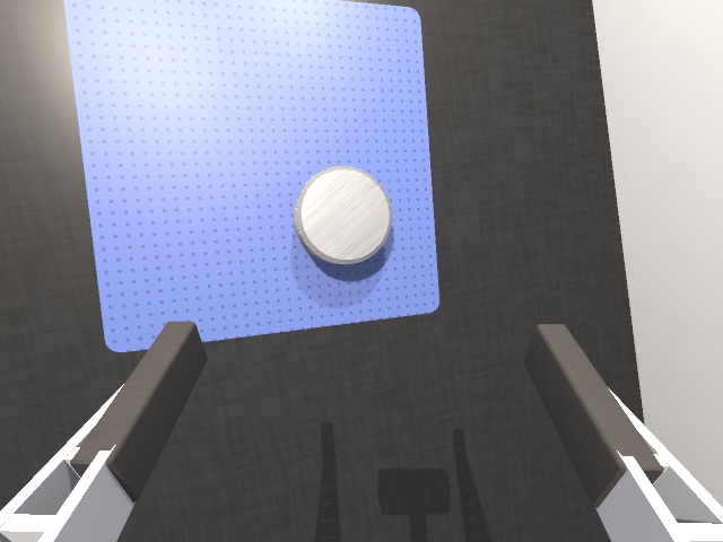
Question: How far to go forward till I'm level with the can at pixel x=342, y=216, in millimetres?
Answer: 197 millimetres

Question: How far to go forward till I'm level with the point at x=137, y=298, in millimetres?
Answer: 152 millimetres

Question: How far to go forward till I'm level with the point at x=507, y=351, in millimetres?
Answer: 197 millimetres

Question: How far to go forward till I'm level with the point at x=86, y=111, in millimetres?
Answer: 223 millimetres

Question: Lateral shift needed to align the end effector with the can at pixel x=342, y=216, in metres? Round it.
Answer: left: 0.02 metres

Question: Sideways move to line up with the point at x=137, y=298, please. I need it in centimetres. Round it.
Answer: left: 19 centimetres

